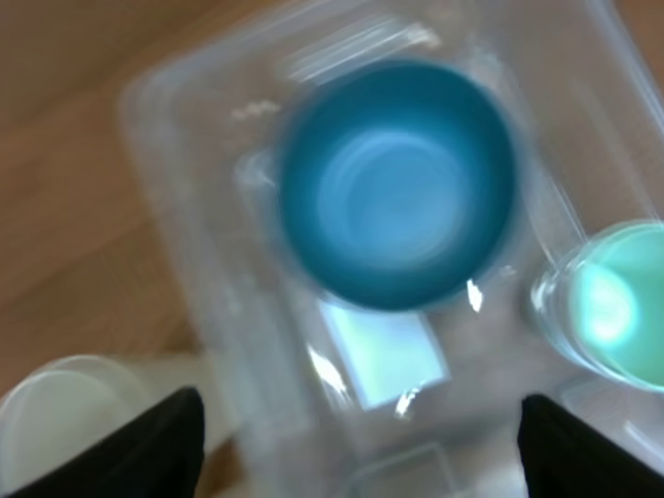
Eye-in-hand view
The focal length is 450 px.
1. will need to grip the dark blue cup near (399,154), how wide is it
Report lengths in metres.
Looks like 0.161 m.
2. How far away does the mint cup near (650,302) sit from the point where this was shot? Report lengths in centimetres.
26.5 cm, roughly.
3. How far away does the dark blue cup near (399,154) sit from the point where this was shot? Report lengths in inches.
Roughly 13.8 in.
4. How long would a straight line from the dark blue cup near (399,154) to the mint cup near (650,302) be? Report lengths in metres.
approx 0.197 m
